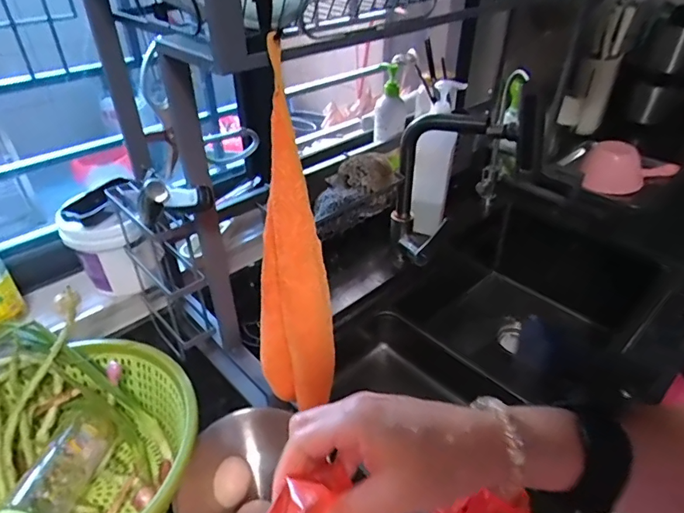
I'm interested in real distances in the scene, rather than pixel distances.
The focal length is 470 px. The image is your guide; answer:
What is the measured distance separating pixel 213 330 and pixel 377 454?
40.7cm

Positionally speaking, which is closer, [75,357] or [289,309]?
[289,309]

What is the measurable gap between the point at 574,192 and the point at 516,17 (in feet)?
1.473

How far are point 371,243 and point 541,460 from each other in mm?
727

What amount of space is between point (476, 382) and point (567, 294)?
0.377 m

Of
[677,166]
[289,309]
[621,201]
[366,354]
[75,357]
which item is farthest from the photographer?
[677,166]

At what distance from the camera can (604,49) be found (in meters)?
1.246

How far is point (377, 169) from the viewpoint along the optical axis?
2.567 feet

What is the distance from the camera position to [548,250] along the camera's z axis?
108.3 centimetres

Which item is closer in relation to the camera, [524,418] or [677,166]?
[524,418]

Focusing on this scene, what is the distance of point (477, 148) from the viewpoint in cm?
113.8

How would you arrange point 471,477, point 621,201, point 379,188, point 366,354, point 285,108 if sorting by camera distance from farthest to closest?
point 621,201, point 366,354, point 379,188, point 285,108, point 471,477

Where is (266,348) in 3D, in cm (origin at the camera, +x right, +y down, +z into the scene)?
(-8.6, 10.5, 53.3)

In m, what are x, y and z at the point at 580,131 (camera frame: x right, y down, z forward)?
(0.692, -0.363, 1.360)

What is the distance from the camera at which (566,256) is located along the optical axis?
41.92 inches

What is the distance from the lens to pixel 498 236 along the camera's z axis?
1146mm

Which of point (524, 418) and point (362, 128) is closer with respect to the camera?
point (524, 418)

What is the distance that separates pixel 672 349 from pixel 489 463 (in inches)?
26.02

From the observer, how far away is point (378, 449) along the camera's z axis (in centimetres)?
25.9

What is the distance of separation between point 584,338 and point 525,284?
17.7 cm

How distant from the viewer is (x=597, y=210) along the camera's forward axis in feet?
3.580

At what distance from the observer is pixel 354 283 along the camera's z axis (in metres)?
0.893

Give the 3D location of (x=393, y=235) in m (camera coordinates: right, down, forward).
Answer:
(0.101, -0.042, 0.929)
